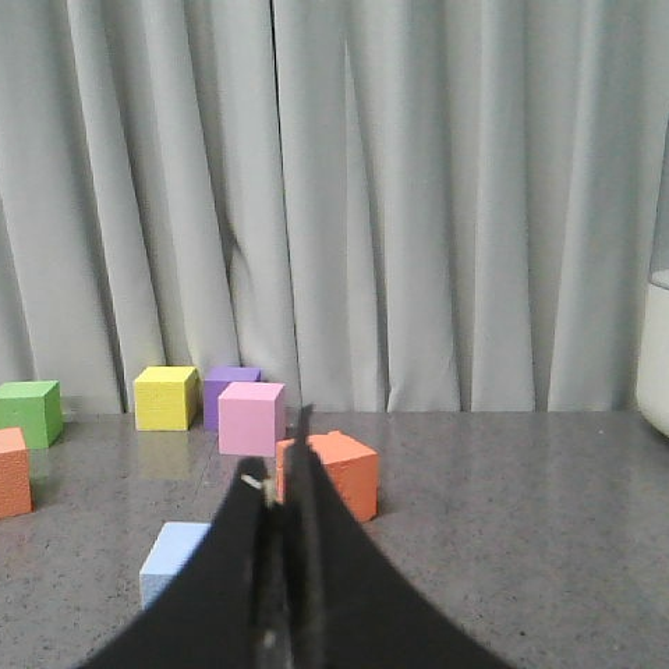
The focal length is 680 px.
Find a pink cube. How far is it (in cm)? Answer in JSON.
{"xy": [251, 407], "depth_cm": 69.8}
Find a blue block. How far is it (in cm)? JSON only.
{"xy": [177, 540], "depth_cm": 43.2}
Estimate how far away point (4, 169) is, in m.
0.773
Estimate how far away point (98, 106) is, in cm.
76.3
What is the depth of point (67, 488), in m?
0.645
